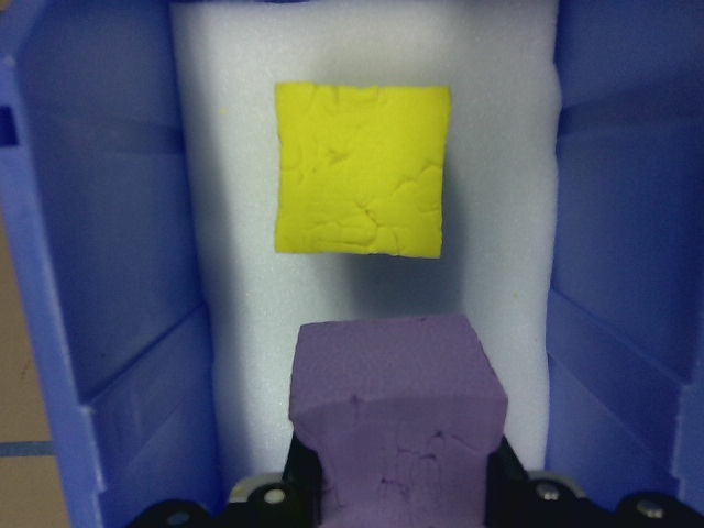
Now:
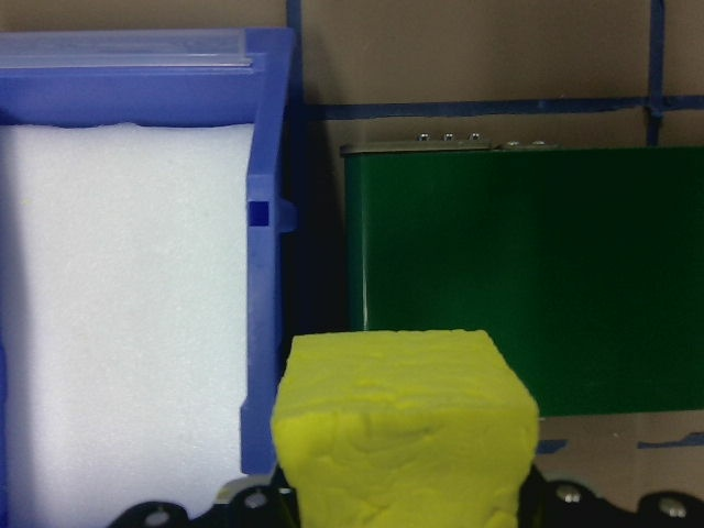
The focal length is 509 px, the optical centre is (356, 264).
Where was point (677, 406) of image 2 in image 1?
out of view
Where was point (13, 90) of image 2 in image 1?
out of view
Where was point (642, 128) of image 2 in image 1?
out of view
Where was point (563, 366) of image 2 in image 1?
out of view
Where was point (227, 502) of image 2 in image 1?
on the gripper
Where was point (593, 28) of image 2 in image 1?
out of view
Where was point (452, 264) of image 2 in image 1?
out of view
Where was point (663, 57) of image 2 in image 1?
out of view
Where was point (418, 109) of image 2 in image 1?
out of view
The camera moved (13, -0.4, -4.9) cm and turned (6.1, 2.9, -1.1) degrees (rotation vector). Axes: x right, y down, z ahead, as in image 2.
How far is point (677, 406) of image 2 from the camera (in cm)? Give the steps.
Same point in image 1: out of view, so can't triangulate
Depth by eye ~ 28.3 cm
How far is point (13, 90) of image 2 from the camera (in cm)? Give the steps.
Same point in image 1: out of view, so can't triangulate
Depth by eye ~ 28.2 cm
